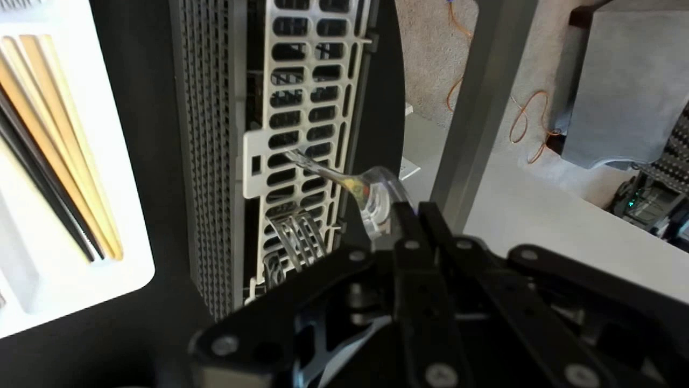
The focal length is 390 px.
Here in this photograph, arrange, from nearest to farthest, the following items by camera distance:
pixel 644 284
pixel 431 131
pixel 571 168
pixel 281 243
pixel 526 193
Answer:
pixel 281 243 → pixel 644 284 → pixel 526 193 → pixel 431 131 → pixel 571 168

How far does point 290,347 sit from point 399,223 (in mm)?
73

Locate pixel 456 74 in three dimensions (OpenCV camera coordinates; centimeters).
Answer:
(43.9, -48.2, 158.2)

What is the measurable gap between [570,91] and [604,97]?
9.31 inches

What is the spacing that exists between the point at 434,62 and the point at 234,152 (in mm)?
1391

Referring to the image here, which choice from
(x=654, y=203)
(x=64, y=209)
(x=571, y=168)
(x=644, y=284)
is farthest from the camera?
(x=654, y=203)

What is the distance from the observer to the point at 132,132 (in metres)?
0.330

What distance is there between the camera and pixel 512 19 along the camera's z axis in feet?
0.531

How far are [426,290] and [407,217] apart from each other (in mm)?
57

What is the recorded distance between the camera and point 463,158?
0.193 m

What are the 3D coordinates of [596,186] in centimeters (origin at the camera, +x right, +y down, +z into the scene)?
(202.2, -7.0, 320.2)

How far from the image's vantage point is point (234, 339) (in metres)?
0.087

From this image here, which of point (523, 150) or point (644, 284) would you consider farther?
point (523, 150)

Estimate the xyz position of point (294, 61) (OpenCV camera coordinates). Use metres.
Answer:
(-0.029, -0.074, 0.220)

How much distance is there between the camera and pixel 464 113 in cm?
18.5

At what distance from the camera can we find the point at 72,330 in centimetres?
39.0

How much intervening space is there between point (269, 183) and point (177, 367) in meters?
0.190

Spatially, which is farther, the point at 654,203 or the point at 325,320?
the point at 654,203

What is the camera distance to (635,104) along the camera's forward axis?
1785 millimetres

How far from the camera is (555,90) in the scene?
2.071 m

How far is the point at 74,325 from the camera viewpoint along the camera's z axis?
1.277ft

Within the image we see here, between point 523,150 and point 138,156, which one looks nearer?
point 138,156

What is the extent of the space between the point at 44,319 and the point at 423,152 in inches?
43.55
